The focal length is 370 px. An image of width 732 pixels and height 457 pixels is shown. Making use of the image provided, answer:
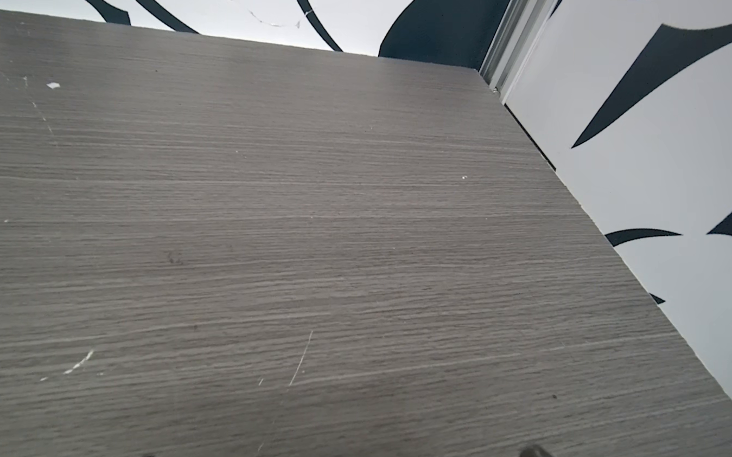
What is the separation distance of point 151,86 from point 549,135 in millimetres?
398

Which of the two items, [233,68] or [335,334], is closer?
[335,334]

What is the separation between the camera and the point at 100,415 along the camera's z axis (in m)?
0.133

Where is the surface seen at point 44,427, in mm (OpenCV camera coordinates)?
(-119, 69, 126)

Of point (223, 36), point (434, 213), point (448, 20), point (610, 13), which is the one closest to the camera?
point (434, 213)

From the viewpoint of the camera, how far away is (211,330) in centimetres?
16.5

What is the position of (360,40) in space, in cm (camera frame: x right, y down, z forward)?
(-0.8, -20.0, 43.0)

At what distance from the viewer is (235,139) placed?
0.267 meters

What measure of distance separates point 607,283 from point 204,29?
427 mm

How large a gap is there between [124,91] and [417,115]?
248mm

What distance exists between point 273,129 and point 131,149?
98 millimetres

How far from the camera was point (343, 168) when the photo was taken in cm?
27.3

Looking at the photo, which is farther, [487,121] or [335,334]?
[487,121]

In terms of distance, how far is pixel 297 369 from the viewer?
0.163m

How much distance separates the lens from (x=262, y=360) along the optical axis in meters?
0.162

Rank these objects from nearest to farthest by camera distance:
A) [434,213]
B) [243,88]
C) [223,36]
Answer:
[434,213] → [243,88] → [223,36]

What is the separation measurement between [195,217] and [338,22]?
0.982 feet

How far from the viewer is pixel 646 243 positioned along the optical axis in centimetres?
32.4

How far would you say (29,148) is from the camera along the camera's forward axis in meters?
0.215

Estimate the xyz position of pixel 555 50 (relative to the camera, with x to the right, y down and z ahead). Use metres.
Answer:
(0.203, -0.178, 0.411)

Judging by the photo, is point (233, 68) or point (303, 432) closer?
point (303, 432)

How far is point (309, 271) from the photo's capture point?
0.201 meters

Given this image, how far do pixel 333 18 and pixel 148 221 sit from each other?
12.22 inches
